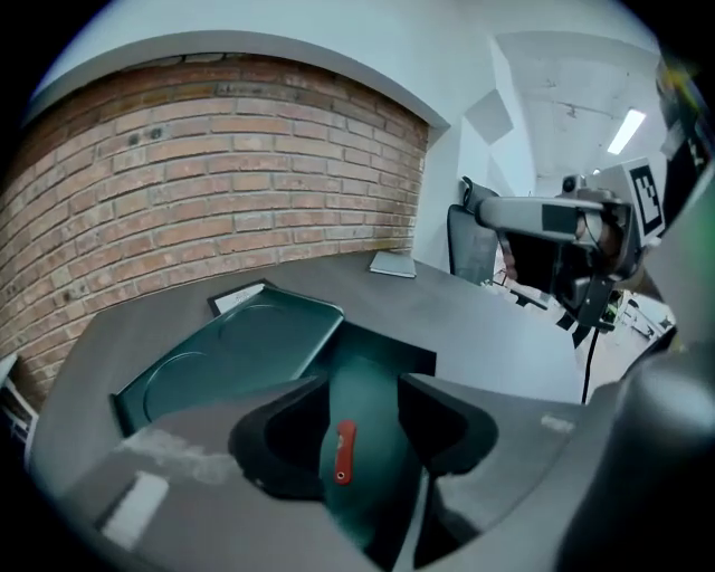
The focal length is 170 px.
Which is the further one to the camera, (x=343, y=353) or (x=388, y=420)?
(x=343, y=353)

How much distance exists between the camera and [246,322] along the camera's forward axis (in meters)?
0.182

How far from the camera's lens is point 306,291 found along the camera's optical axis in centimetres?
39.7

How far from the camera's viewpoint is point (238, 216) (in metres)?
0.401

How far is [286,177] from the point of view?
1.415 feet

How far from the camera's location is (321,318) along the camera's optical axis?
20.4 cm

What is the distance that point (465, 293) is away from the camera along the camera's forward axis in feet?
1.501

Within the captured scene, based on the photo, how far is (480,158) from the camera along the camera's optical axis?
0.691 m

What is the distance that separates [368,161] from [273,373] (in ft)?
2.383

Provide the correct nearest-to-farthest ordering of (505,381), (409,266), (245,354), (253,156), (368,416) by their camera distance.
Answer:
(245,354) → (368,416) → (505,381) → (253,156) → (409,266)

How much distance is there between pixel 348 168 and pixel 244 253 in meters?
0.461

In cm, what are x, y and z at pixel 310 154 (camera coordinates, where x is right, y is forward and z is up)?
(-16.7, 43.8, 43.4)

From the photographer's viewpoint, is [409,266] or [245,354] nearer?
[245,354]

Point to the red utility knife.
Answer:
(344, 454)

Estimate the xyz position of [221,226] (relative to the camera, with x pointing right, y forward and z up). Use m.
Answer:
(-0.402, 0.382, 0.184)

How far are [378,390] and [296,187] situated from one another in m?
0.576

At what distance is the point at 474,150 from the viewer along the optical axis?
2.068ft

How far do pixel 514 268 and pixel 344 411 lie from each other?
0.232m
